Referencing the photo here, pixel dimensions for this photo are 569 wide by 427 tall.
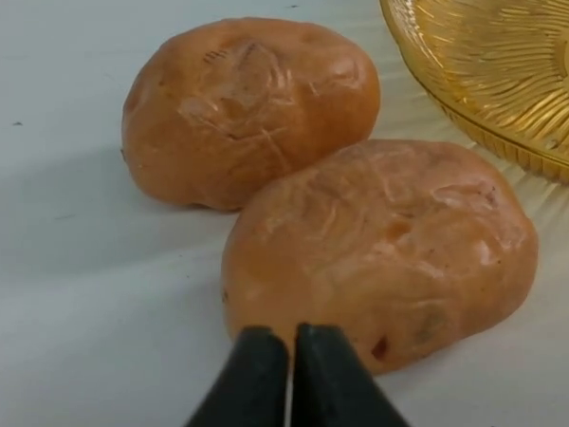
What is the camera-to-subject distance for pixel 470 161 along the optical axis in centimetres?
24.5

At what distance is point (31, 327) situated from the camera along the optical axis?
10.80 inches

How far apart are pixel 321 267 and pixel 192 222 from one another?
9.9cm

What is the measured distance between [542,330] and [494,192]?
0.056 meters

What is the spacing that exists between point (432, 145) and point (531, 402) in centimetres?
7.9

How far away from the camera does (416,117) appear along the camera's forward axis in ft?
1.100

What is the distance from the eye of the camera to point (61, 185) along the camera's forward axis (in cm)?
31.9

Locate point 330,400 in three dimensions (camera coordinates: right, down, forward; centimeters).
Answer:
(0.5, 2.0, 9.4)

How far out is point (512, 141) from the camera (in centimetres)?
26.9

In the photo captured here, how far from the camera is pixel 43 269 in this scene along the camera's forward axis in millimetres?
291

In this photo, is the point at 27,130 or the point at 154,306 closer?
the point at 154,306

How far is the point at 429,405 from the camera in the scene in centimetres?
25.0

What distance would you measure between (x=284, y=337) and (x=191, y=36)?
0.122 m

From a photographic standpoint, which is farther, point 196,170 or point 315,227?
point 196,170

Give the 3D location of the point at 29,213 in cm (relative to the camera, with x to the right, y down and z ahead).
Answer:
(-9.2, 0.0, 31.0)

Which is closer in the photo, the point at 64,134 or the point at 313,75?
the point at 313,75

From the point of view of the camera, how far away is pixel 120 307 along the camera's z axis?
0.279 m

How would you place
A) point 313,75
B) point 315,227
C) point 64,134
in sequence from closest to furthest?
1. point 315,227
2. point 313,75
3. point 64,134

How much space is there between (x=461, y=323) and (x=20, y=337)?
137 mm

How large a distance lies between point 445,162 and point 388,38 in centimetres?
14.8

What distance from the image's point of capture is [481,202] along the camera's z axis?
23.3cm

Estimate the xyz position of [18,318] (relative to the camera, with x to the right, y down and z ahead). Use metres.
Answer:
(-0.086, 0.034, 0.277)

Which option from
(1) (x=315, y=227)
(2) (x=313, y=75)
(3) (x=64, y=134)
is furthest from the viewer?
(3) (x=64, y=134)
